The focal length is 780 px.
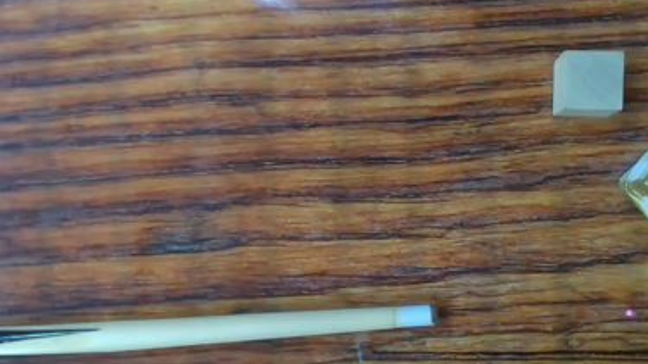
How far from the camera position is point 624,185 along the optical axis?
389 mm

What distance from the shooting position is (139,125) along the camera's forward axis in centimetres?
43.9

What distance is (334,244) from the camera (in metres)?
0.426

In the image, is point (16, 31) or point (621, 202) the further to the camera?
point (16, 31)

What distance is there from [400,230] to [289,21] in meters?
0.128

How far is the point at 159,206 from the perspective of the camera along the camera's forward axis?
43.6 cm

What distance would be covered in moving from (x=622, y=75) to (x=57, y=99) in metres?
0.306

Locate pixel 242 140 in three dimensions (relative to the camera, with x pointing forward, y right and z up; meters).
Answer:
(0.433, -0.044, 0.022)

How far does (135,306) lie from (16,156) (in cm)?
10.3

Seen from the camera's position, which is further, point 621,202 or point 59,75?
point 59,75

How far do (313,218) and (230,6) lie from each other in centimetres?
12.4

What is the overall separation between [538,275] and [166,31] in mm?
241

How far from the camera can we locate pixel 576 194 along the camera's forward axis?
41.2 centimetres

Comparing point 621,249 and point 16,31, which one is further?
point 16,31

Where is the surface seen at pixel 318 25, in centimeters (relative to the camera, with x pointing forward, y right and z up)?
(43.2, -0.2, 8.5)

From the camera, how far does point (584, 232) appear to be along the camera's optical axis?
41.1 centimetres

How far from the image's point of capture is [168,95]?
0.439m

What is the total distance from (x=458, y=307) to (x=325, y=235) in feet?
0.271

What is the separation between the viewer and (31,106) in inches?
17.55

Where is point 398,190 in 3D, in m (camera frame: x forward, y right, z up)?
(0.423, 0.040, -0.005)

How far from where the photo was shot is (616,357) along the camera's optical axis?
40.6cm
